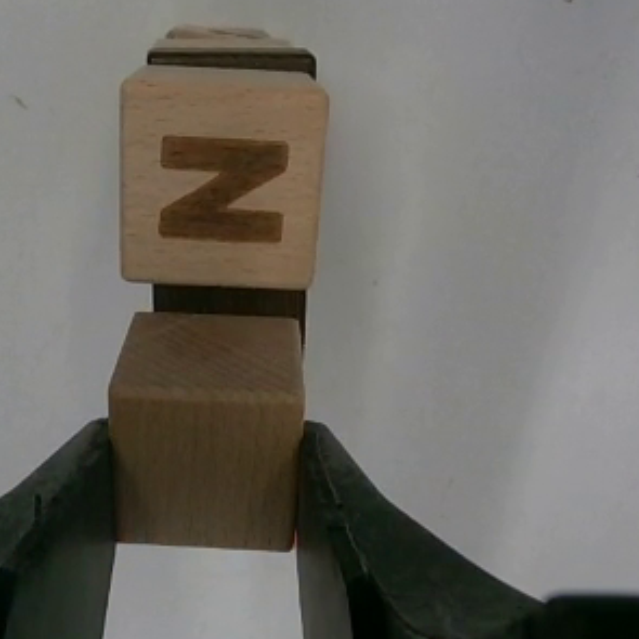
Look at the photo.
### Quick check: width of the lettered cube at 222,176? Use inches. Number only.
1.1

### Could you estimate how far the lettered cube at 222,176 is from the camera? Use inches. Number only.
4.9

